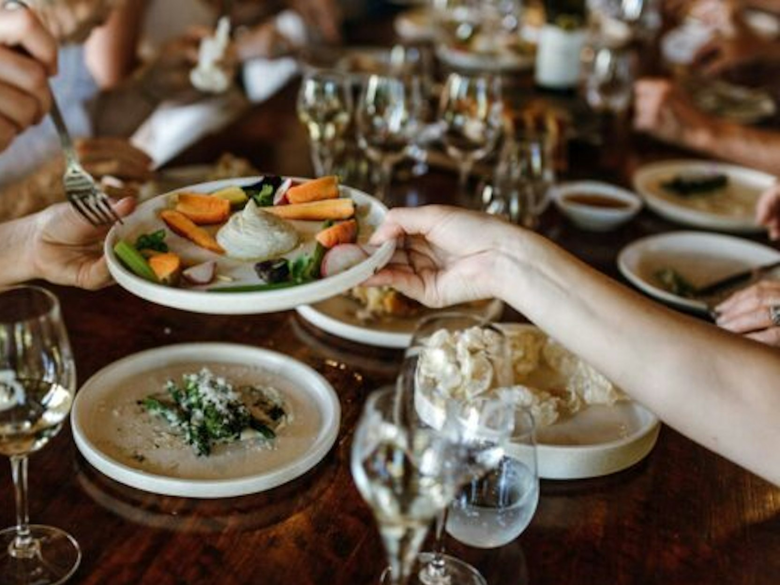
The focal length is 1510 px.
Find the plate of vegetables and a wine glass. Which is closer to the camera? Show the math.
Plate of vegetables: pixel (248, 246), depth ≈ 119.9 cm
Wine glass: pixel (18, 427), depth ≈ 101.3 cm
Comparison: 101.3 < 119.9
Answer: wine glass
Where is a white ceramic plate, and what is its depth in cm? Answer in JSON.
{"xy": [237, 266], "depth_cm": 119.2}
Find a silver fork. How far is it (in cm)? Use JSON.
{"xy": [80, 180], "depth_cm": 132.4}
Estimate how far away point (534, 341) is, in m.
1.276
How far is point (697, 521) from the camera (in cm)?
113.8
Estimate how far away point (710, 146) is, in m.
1.938
